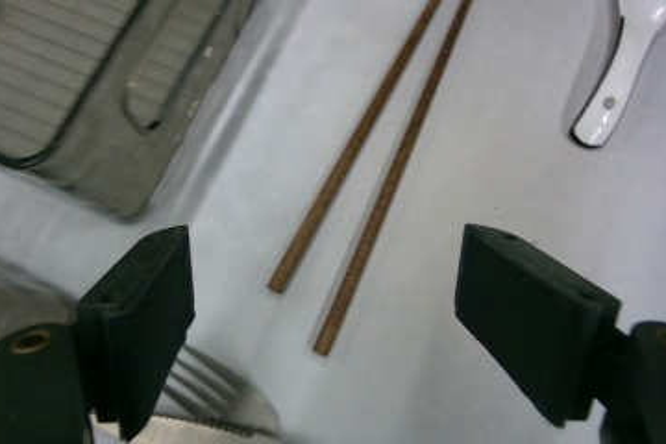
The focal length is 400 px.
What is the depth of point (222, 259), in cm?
18.3
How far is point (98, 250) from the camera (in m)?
0.184
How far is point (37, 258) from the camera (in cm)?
18.3
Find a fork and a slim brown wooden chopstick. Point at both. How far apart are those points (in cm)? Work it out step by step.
Fork: pixel (206, 387), depth ≈ 16.9 cm
Slim brown wooden chopstick: pixel (328, 333), depth ≈ 17.3 cm
Offset in the image plane ≈ 5.6 cm
Depth offset = 17.3 - 16.9 = 0.4 cm
Total distance = sqrt(offset in the image plane^2 + depth offset^2) = sqrt(5.6^2 + 0.4^2) = 5.6 cm
